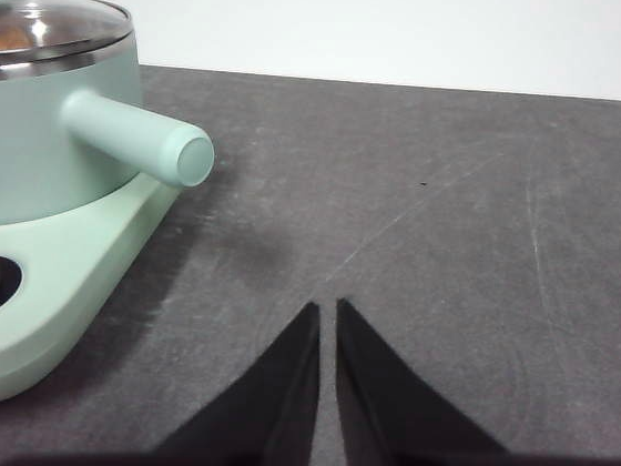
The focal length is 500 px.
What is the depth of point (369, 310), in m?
0.315
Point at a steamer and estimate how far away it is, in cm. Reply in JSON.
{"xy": [29, 145], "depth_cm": 26.2}
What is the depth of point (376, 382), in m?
0.083
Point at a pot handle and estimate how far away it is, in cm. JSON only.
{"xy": [141, 138], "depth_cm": 23.9}
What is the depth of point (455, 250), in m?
0.375
